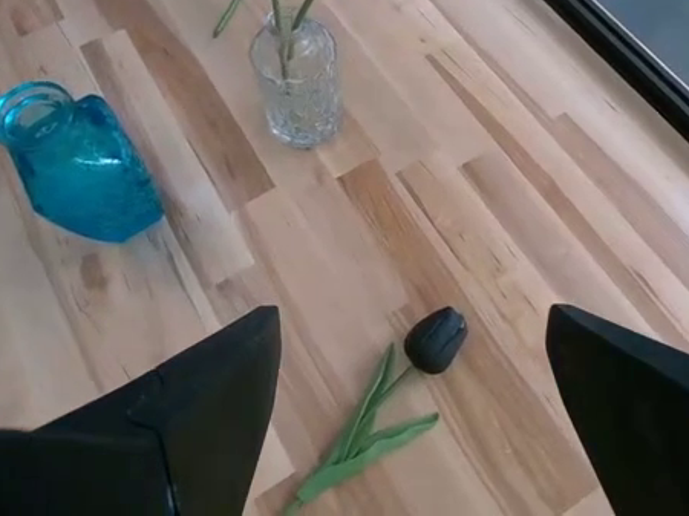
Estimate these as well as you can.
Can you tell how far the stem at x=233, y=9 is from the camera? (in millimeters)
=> 481 millimeters
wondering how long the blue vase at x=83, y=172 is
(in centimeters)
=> 12.2 centimeters
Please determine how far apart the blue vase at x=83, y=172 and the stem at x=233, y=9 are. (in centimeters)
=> 25.7 centimeters
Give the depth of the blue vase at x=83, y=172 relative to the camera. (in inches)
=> 12.0 inches
